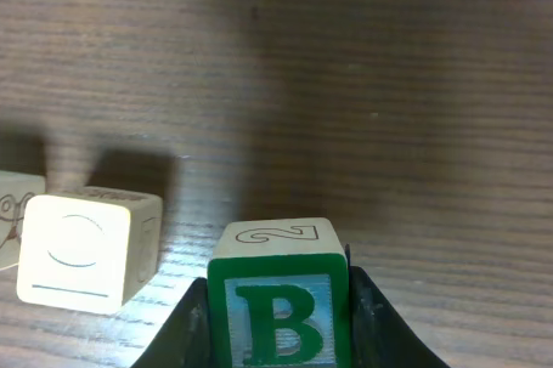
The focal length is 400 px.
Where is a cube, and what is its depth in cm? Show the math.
Pixel: (89, 256)
Opposite edges: (23, 240), (157, 258)
Apparent span = √((157 − 23)² + (258 − 240)²) = 135 px
Physical span ≈ 3.9 cm
Distance from the camera = focal length × physical span ÷ apparent span = 400 × 3.9 ÷ 135 = 11.6 cm
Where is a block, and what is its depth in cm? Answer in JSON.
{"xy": [277, 265], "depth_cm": 8.3}
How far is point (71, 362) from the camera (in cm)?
13.8
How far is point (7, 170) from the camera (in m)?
0.138
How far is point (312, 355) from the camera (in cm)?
8.5
